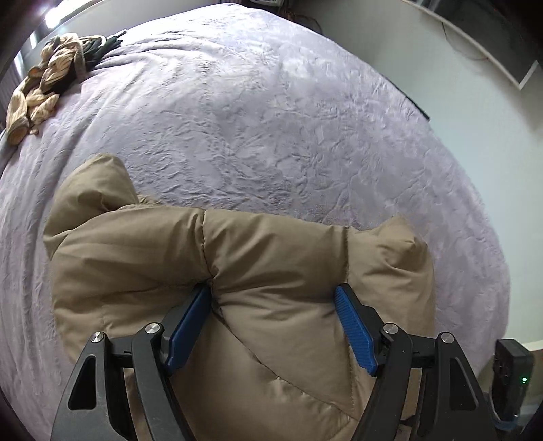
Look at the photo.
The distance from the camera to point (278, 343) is 11.1 centimeters.
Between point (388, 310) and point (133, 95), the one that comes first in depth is point (388, 310).
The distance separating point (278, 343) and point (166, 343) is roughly 6.7 centimeters.
